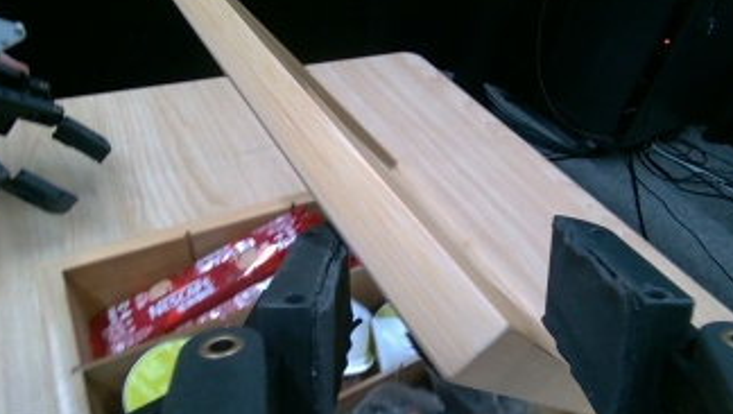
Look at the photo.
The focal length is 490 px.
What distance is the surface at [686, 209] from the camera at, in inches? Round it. The surface at [686, 209] sits about 61 in away.
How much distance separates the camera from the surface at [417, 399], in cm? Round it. 24 cm from the camera.
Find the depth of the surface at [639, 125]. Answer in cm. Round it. The surface at [639, 125] sits about 159 cm away.
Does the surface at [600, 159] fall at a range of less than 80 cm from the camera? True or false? False.
